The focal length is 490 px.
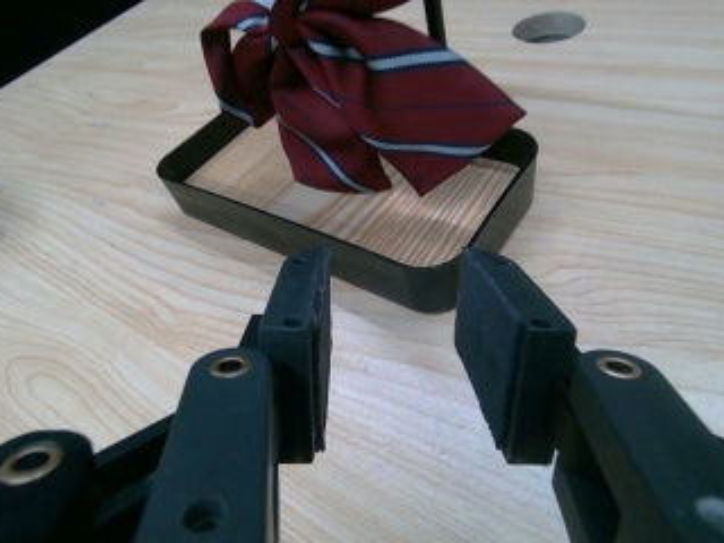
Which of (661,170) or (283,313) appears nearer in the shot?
(283,313)

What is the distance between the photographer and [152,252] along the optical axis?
0.926ft

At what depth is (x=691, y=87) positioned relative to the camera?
27.5 centimetres

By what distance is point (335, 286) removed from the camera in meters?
0.234

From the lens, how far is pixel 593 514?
6.6cm

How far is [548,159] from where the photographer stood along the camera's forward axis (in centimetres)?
26.1

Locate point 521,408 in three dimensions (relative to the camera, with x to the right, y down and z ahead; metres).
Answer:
(0.026, 0.022, 0.080)

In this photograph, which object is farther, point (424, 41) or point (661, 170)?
point (661, 170)

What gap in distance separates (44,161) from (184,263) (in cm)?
22.2

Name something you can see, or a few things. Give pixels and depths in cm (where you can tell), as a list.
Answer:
- black tray (392, 274): 20.1 cm
- dark red striped tie (374, 93)

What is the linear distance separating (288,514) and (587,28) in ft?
1.177

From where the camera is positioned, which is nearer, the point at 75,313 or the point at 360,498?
the point at 360,498

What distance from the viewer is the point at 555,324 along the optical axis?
0.247 feet

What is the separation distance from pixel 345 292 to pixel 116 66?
43.0cm

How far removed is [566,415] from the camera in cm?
7.5

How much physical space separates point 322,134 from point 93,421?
6.51 inches

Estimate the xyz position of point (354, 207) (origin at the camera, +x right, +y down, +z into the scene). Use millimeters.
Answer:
(-4, -34, 257)

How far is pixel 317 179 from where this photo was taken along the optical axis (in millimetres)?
259
